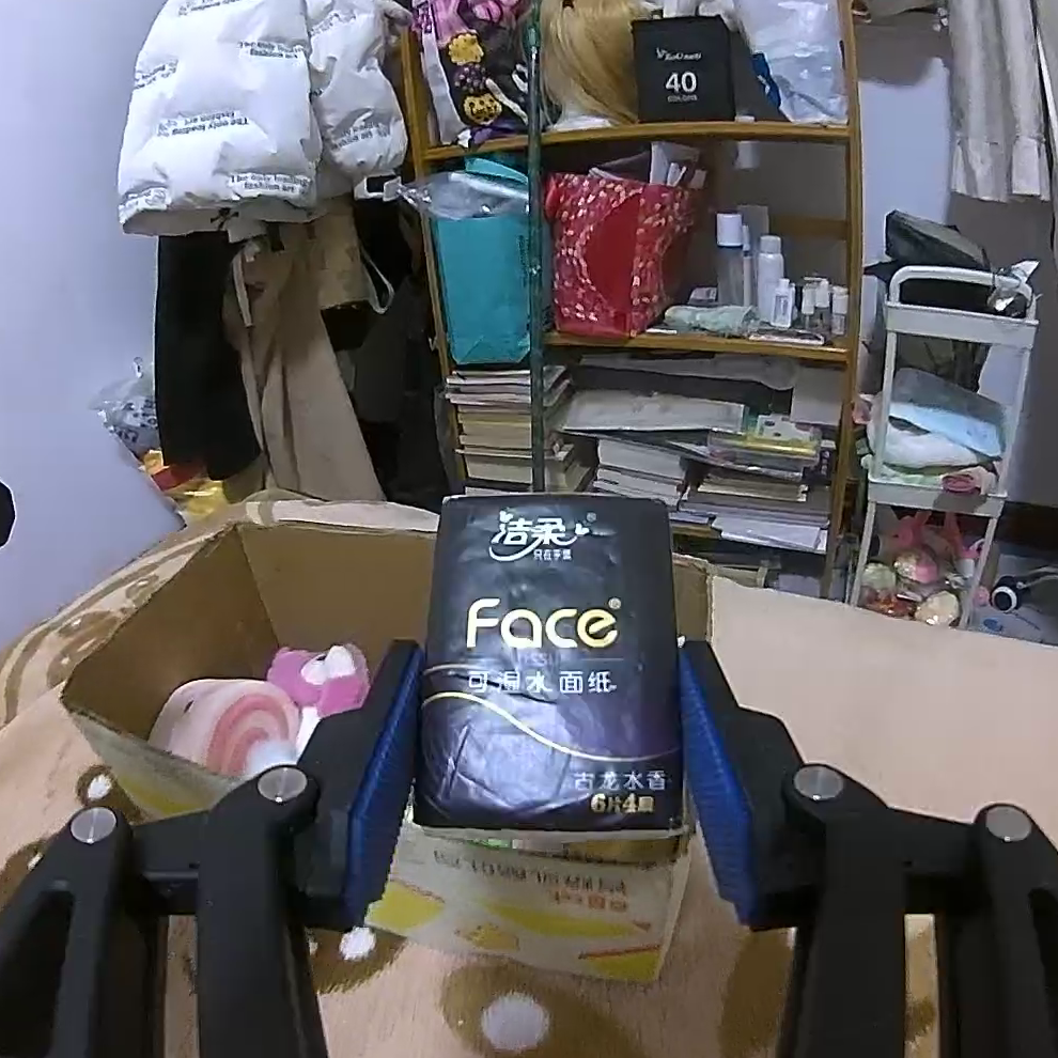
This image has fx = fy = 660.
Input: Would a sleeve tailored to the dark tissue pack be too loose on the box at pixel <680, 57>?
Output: no
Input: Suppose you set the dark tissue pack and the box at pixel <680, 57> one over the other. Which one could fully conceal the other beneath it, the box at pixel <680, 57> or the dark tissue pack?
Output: the box
